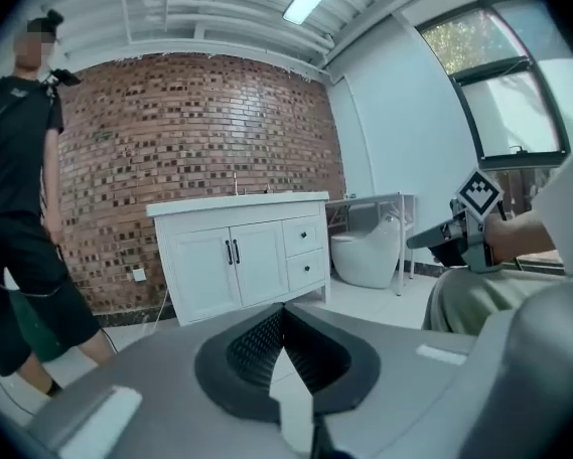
**Question:** Distance of point (205, 128) relative to point (381, 198) in inches? Tell me briefly.
**Answer:** The 3D distance between point (381, 198) and point (205, 128) comes to 58.1 inches.

**Question:** From this vantage point, how far off is point (379, 149) in inches? Use a full sentence.
**Answer:** From the look of it, point (379, 149) is 55.9 inches from the camera.

**Question:** what depth is point (381, 198) at
I need it in inches. Tell me briefly.
**Answer:** Measured from the camera, point (381, 198) is 38.9 inches away.

**Question:** Of point (213, 165) and point (309, 110), which lies nearer to the camera? Use a full sentence.
**Answer:** Between point (309, 110) and point (213, 165), the nearer to the camera turns out to be point (213, 165).

**Question:** What distance separates point (193, 109) from the camera in inches? Tell me briefly.
**Answer:** Looking through the camera, point (193, 109) is about 37.6 inches away.

**Question:** which is deeper point (326, 321) or point (205, 128)
Use a full sentence.
**Answer:** Between point (326, 321) and point (205, 128), the greater distance from the camera belongs to point (205, 128).

